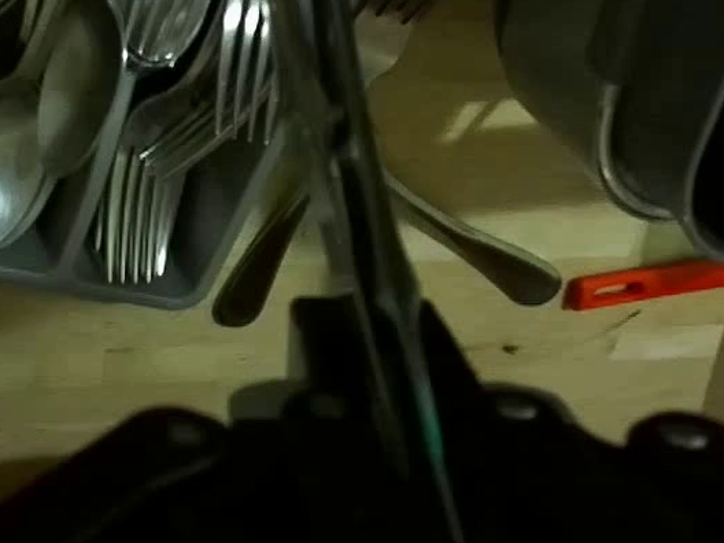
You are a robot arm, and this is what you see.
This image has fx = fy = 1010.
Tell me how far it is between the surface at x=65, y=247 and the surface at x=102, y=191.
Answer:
about 2.8 cm
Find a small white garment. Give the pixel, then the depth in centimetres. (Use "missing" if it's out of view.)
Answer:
missing
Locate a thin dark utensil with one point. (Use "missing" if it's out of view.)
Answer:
x=261, y=263
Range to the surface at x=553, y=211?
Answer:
about 49.6 cm
